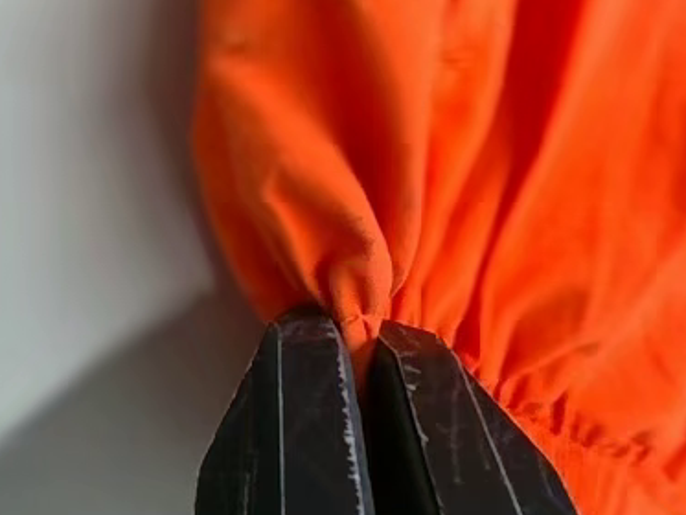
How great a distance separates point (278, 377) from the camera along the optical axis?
74mm

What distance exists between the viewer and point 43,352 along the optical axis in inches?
3.21

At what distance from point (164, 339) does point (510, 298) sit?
0.05m

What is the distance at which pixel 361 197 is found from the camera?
85 mm

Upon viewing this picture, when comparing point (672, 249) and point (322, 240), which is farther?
point (672, 249)

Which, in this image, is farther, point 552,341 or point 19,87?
point 552,341

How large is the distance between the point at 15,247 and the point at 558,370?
85mm

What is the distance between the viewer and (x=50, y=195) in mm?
78

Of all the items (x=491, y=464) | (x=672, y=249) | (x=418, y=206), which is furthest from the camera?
(x=672, y=249)

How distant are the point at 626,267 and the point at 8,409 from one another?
99 millimetres

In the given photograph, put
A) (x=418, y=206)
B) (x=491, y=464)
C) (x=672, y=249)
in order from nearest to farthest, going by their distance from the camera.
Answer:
(x=491, y=464), (x=418, y=206), (x=672, y=249)

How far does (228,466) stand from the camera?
0.218ft

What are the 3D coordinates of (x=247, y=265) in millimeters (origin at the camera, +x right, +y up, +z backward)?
(-12, -1, -87)

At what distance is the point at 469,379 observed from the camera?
7.7 centimetres

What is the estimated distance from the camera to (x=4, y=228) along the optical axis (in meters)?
0.08

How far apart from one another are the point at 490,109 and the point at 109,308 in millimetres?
60

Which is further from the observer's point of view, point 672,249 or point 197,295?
point 672,249

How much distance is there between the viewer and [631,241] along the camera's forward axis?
0.13 meters

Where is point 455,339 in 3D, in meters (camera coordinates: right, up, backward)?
(0.017, -0.012, -0.112)

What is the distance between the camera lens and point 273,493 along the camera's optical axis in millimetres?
63

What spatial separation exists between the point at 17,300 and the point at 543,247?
79mm

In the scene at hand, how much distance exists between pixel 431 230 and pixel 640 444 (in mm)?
76

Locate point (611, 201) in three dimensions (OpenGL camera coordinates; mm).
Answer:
(45, 9, -126)
